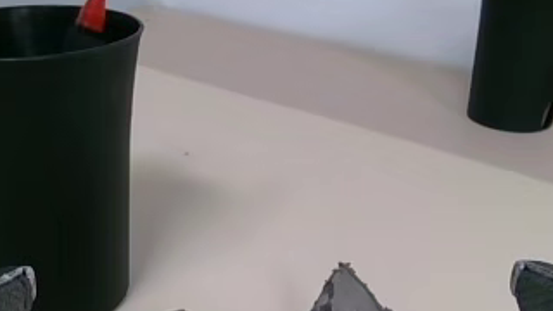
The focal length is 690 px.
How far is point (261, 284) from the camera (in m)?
0.306
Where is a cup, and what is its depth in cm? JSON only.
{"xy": [37, 151], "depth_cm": 23.1}
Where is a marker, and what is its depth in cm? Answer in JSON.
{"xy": [94, 0], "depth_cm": 25.7}
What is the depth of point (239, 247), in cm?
33.4
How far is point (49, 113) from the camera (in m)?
0.224
